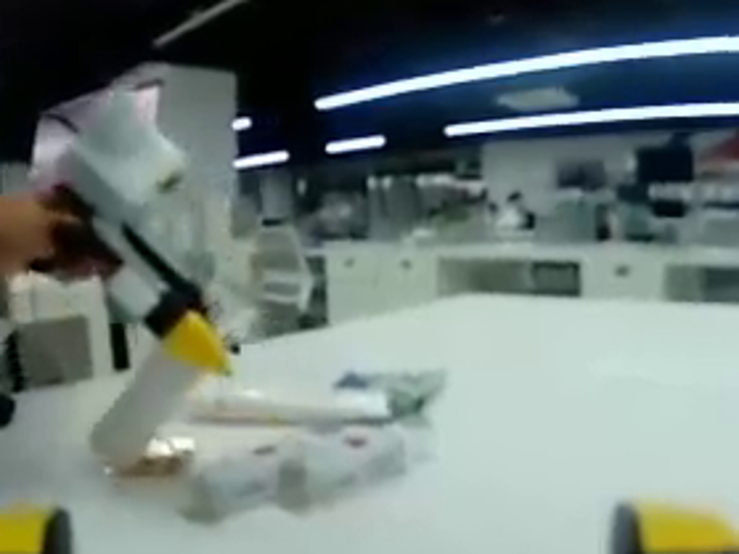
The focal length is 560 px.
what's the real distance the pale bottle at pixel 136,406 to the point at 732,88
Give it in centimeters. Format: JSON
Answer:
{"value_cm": 553.0}
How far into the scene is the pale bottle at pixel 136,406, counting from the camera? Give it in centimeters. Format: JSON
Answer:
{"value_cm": 35.8}
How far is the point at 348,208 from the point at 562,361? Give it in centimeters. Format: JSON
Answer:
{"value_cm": 455.9}
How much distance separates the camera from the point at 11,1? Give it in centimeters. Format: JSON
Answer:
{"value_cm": 77.3}
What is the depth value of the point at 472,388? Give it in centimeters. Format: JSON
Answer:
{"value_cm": 56.8}
